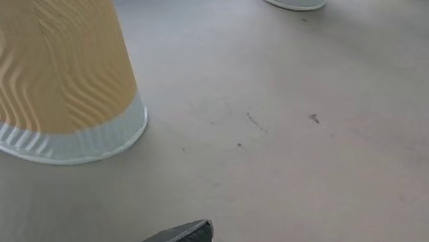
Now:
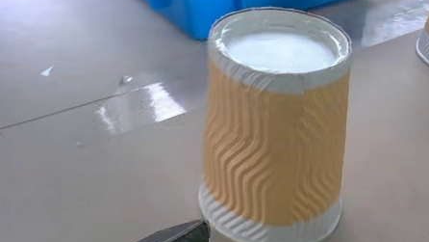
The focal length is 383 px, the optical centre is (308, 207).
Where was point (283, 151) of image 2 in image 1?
[28, 43]
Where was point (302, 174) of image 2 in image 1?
[62, 72]
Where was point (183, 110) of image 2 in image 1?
out of view
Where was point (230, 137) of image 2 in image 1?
out of view
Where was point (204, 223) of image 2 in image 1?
on the gripper
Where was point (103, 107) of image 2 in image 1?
out of view
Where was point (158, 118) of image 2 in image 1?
out of view
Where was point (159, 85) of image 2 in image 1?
out of view
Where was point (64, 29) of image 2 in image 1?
out of view
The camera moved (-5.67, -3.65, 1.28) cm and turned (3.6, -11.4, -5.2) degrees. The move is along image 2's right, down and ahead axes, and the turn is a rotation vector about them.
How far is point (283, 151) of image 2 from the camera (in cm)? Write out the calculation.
Match in image 1: (28, 43)
Lens distortion: too large to triangulate
Depth ≈ 14.3 cm
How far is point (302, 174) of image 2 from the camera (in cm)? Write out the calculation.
Match in image 1: (62, 72)
Lens distortion: small
With the camera's turn undone = (62, 72) rotated by (-3.6, 11.4, 5.2) degrees = (172, 94)
Parallax in x = 172 - 302 = -130 px
Pixels from centre = 172 - 308 = -136 px
Depth = (focal length * move right - pixels from centre * move ahead) / parallax = (383 * (-5.67) - (-136) * 1.28) / (-130) = (-2171.61 - (-174.08)) / (-130) = -1997.53 / (-130) = 15.4 cm
